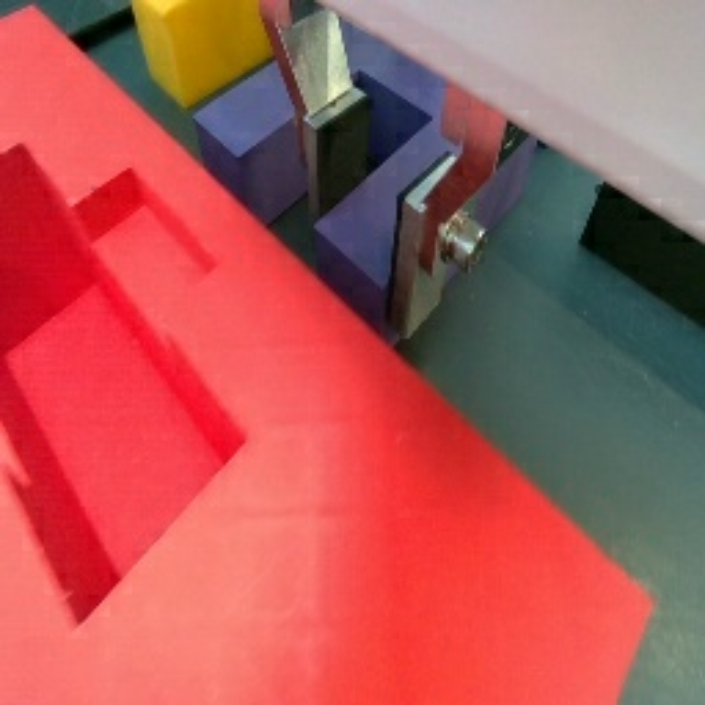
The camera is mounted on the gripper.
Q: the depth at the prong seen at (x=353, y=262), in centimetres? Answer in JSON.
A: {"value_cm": 14.3}
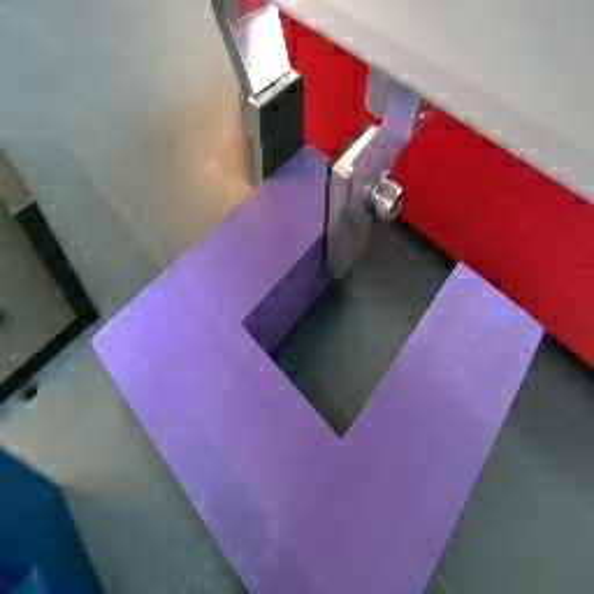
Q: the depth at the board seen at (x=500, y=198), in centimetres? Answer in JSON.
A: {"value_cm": 13.1}
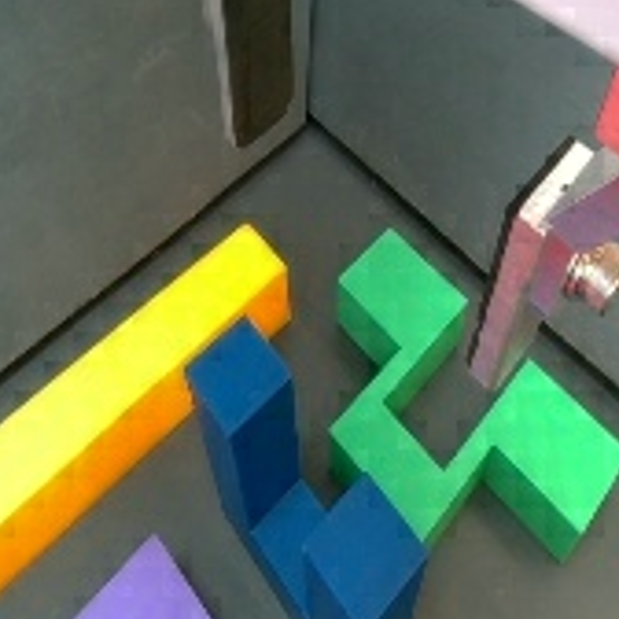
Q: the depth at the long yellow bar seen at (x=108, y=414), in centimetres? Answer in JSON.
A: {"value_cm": 28.4}
